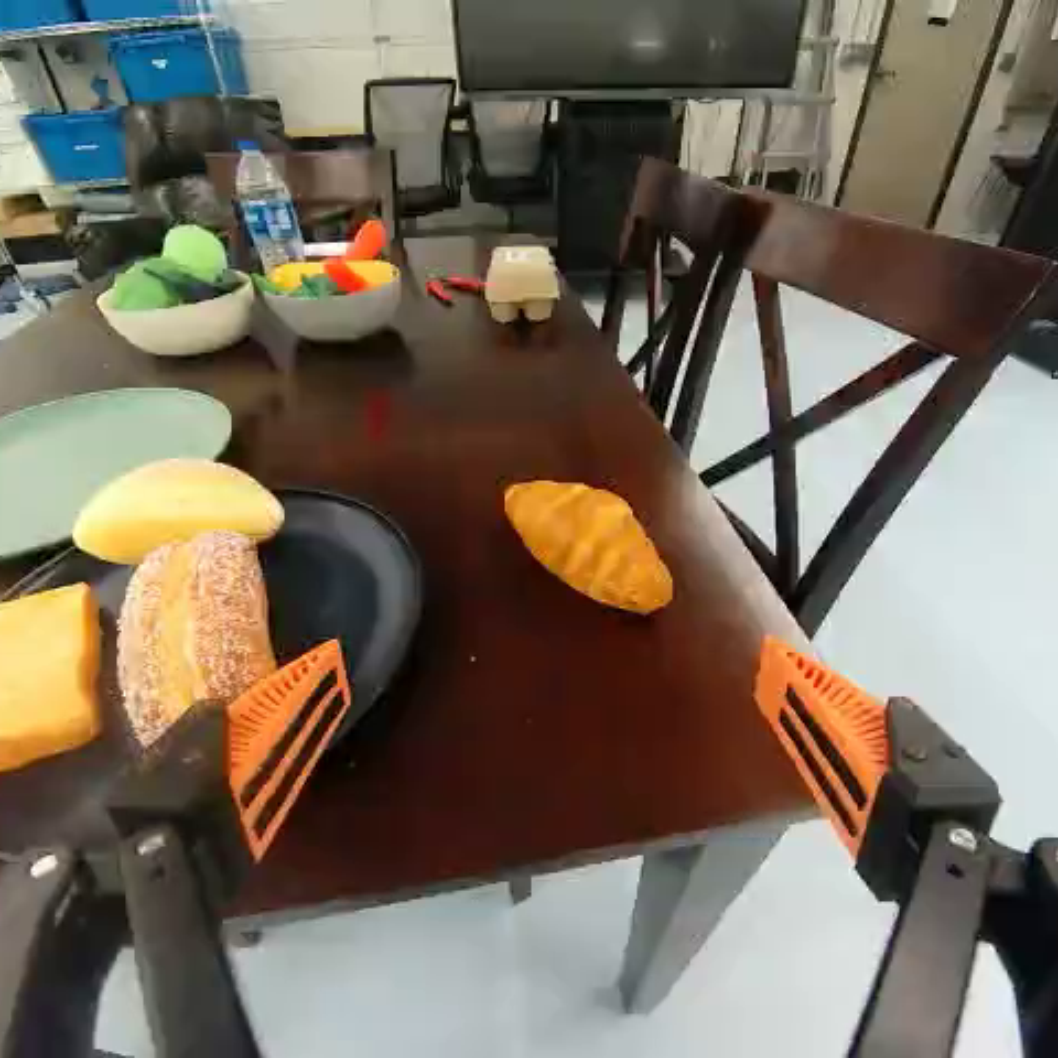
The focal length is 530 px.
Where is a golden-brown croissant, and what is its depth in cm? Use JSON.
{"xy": [589, 547], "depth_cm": 31.7}
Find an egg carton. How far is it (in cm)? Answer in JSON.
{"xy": [519, 278], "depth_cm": 68.0}
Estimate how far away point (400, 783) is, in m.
0.244
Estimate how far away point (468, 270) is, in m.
0.917
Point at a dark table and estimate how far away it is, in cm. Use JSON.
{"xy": [510, 772], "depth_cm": 24.8}
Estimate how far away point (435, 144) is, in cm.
268.6
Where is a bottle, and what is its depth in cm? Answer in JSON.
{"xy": [270, 214], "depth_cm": 67.0}
